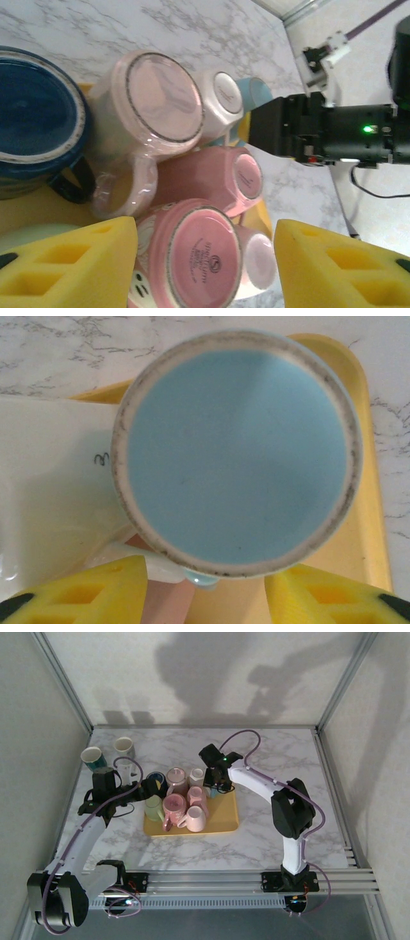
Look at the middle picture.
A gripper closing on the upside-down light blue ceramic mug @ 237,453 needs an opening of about 56 mm.
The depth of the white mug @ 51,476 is 72 mm.
